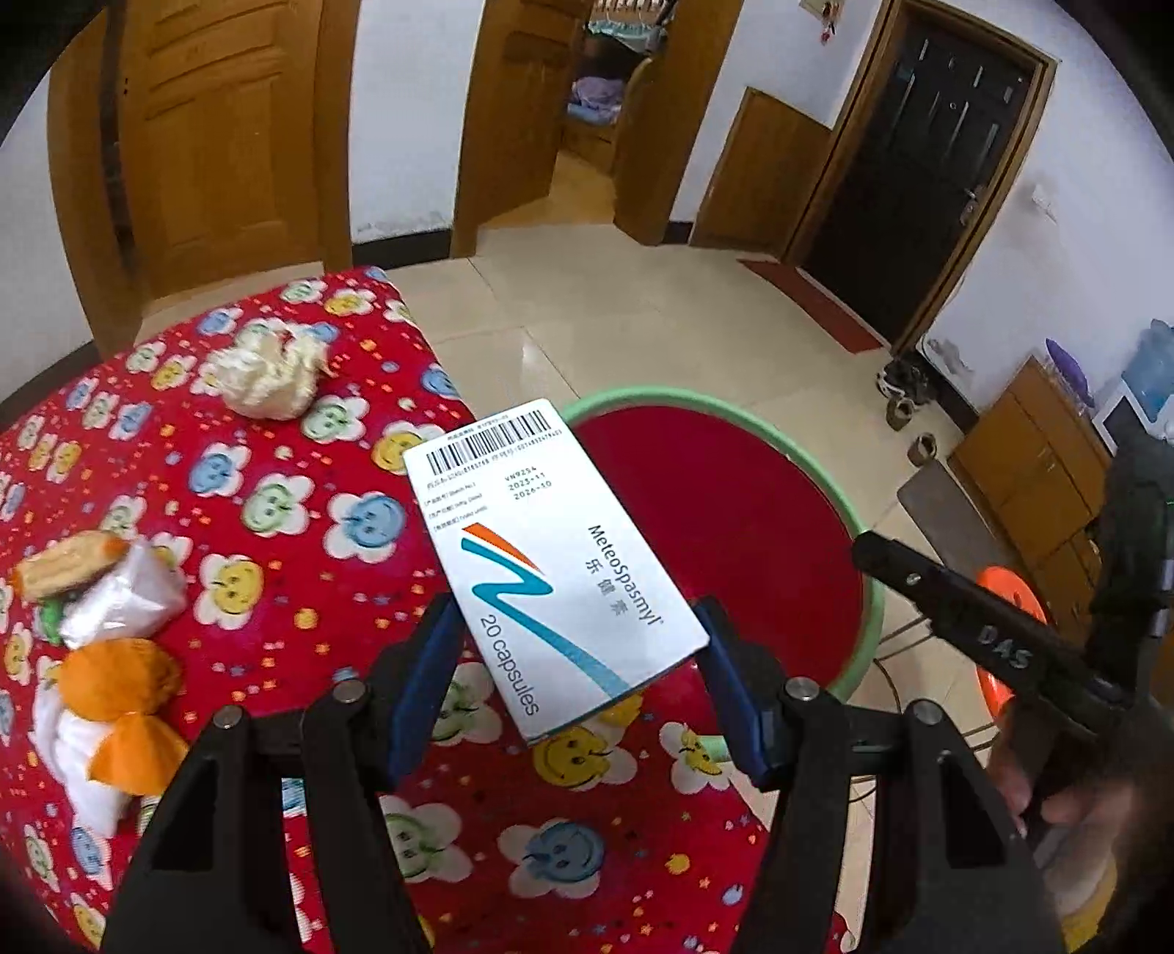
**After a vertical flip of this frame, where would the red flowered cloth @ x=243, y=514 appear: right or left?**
Left.

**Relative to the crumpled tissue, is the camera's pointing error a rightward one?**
Yes.

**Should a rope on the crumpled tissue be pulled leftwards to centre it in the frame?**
No.

